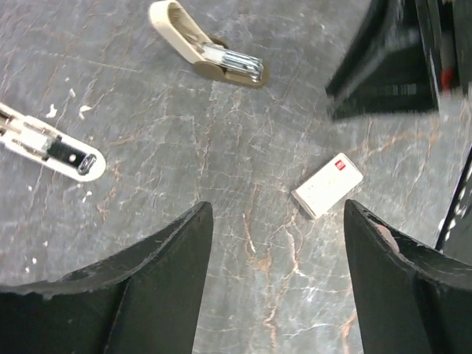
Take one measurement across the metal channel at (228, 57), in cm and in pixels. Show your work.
True span ≈ 5.5 cm
Opposite edges: (203, 47), (262, 72)
Span in pixels = sqrt((262 - 203)^2 + (72 - 47)^2) = 64 px
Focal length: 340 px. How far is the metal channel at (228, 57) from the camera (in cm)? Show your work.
Depth = focal length * true span / span in pixels = 340 * 5.5 / 64 = 29.2 cm
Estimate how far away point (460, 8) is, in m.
0.174
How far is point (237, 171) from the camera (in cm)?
29.6
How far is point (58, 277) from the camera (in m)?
0.252
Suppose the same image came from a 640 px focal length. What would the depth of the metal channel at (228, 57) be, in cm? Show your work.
Depth = focal length * true span / span in pixels = 640 * 5.5 / 64 = 55.0 cm
